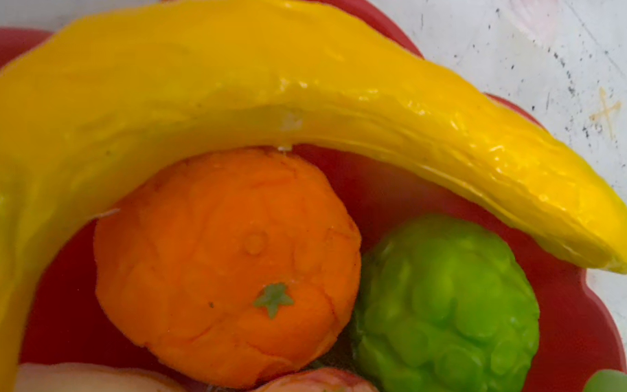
Prompt: Distance between the knobbly green round fruit near x=445, y=326 and the long yellow banana near x=249, y=75 please
Measure in inches. Leave out the unit.
Response: 3

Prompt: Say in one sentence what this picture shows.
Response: A close view of glossy, handmade-looking model fruit, including a banana, an orange and a bumpy green fruit, in a red dish.

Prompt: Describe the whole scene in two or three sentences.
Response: A red dish with a wavy edge sits on a whitish, marked surface and holds what look like painted model fruits. A long yellow banana arches over an orange fruit with a small green star-shaped stem mark and a knobbly green fruit. Parts of other pale and pinkish items show along the bottom edge.

Prompt: From the camera, how far is the long yellow banana near x=249, y=75? Measure in inches. Leave out the unit.
Response: 4

Prompt: Identify the one closer to the camera: the surface at x=603, y=162 or the knobbly green round fruit near x=445, y=326.
Response: knobbly green round fruit near x=445, y=326

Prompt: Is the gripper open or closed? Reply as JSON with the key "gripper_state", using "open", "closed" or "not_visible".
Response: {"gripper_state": "not_visible"}

